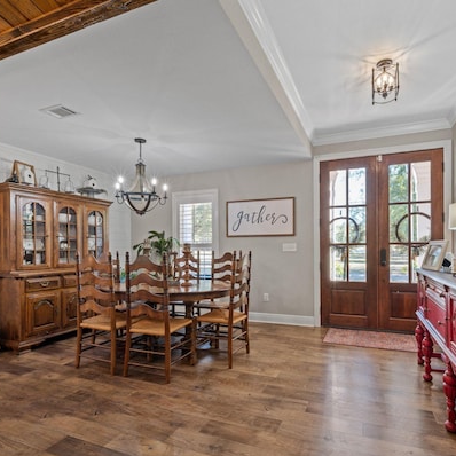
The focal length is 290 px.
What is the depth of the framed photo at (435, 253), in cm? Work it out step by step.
Edges: (438, 240), (430, 270)
Physical span: about 27.6 cm
Span in pixels = sqrt((438 - 430)^2 + (270 - 240)^2) = 31 px
Depth = focal length * physical span / span in pixels = 290 * 27.6 / 31 = 258.2 cm
